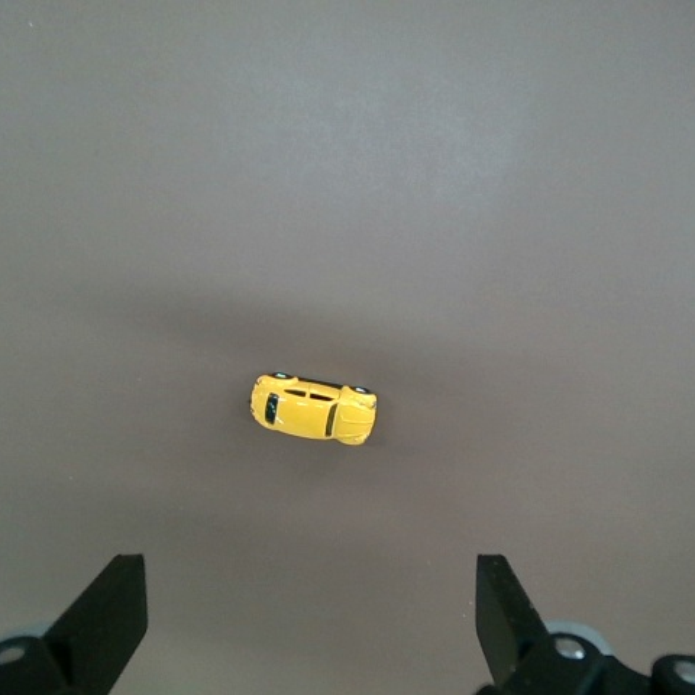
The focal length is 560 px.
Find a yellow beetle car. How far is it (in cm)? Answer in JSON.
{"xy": [300, 406], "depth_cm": 45.3}
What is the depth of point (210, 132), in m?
0.436
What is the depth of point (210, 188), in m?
0.447
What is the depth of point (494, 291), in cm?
46.7
